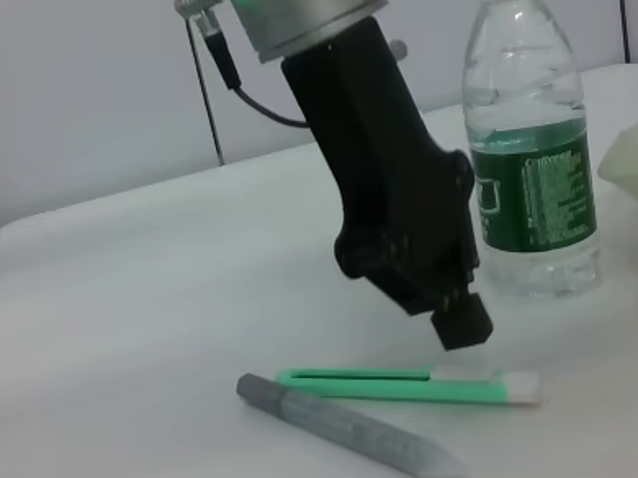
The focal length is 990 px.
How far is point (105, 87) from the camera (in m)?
0.840
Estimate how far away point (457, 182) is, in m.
0.394
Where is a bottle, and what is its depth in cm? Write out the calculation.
Location: (522, 87)
Opposite edges: (466, 128), (585, 115)
Span in pixels = √((585 − 466)² + (128 − 115)²) = 120 px
Physical span ≈ 5.8 cm
Depth = focal length × physical span ÷ span in pixels = 990 × 5.8 ÷ 120 = 47.9 cm
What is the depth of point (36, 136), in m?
0.835
